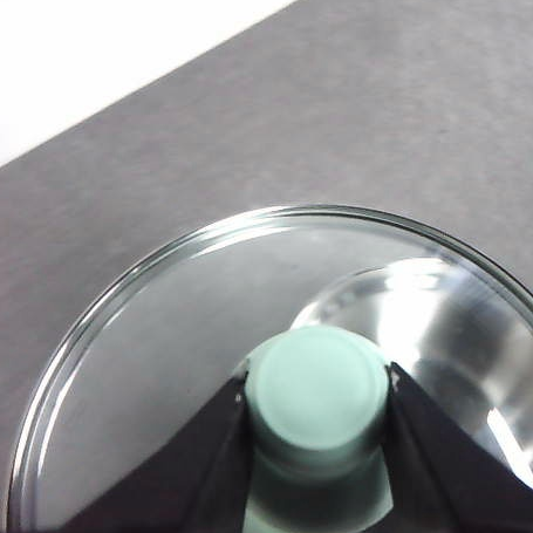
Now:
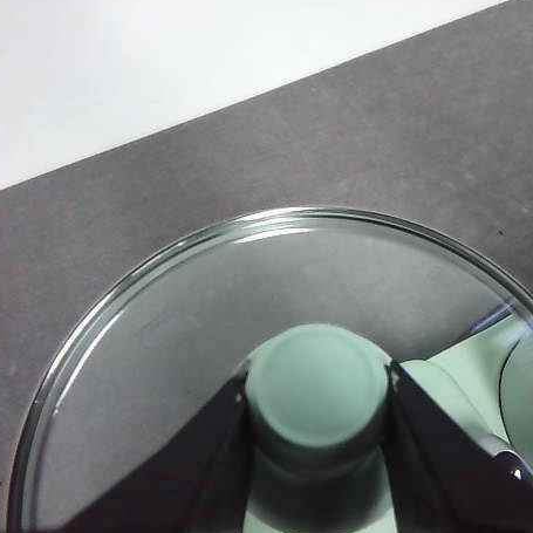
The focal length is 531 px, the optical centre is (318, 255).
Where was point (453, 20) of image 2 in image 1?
[222, 42]
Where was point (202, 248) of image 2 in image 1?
moved
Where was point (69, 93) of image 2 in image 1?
out of view
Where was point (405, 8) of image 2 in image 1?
[160, 39]
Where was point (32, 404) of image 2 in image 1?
moved
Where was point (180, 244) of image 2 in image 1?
moved
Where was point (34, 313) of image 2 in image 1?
out of view
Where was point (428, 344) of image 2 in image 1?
hidden
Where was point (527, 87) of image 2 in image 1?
[304, 99]
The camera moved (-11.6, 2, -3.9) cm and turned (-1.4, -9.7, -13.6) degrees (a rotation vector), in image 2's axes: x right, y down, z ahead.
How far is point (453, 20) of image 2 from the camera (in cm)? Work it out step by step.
In image 1: (222, 42)
Lens distortion: small
With the camera's turn undone = (222, 42) rotated by (1.4, 9.7, 13.6) degrees = (366, 23)
Parallax in x = 366 − 453 = -87 px
Pixels from centre = 366 − 318 = 48 px
Depth = (focal length × move right − pixels from centre × move ahead) / parallax = (531 × (-11.6) − 48 × (-3.9)) / (-87) = (-6159.6 − (-187.2)) / (-87) = -5972.4 / (-87) = 68.6 cm
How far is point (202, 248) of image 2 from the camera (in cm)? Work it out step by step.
In image 1: it moved, so can't triangulate
Estimated depth ≈ 16.9 cm
